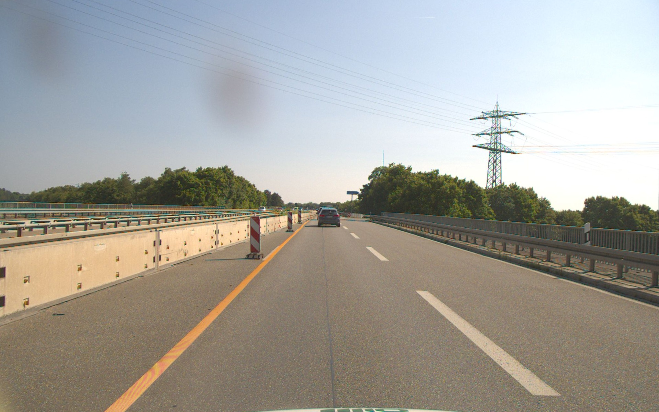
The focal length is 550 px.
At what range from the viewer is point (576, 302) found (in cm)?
956

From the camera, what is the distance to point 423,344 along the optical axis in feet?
20.7

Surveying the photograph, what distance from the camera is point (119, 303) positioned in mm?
8478

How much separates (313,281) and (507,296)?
3872mm

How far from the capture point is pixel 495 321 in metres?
7.60

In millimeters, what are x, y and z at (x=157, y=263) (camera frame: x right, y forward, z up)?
(-4017, 12512, -1302)

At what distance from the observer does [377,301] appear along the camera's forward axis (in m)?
9.13

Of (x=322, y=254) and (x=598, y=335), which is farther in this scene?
(x=322, y=254)

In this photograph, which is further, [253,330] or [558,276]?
[558,276]

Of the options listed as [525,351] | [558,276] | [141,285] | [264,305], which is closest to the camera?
[525,351]

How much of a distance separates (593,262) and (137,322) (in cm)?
1348

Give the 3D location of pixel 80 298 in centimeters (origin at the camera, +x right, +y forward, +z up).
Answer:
(-405, 883, -146)

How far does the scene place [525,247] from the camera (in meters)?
21.1

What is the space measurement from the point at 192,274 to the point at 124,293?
2756 mm

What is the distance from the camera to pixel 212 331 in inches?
261

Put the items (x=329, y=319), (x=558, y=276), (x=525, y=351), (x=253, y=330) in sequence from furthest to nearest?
1. (x=558, y=276)
2. (x=329, y=319)
3. (x=253, y=330)
4. (x=525, y=351)

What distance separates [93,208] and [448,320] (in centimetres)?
5192

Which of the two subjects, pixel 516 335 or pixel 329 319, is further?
pixel 329 319

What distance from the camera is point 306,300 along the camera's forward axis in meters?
9.10

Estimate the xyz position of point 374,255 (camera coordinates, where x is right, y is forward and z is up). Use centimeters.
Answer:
(127, 1785, -164)

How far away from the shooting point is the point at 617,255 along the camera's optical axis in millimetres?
12250

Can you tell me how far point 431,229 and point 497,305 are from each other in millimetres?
25039

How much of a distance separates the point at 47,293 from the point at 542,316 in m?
7.18
